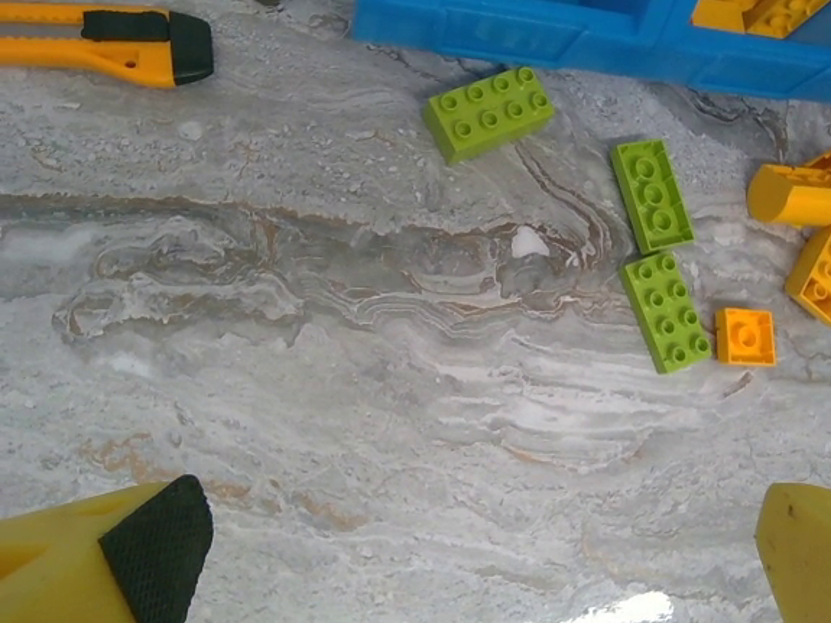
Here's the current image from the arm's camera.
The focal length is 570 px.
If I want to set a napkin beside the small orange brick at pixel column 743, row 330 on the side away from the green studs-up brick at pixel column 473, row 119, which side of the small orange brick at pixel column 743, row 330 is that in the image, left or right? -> Right
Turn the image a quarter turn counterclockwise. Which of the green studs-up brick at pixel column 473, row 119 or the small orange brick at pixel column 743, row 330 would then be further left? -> The green studs-up brick
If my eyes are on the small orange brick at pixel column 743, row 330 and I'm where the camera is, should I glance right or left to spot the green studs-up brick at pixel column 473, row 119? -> Left
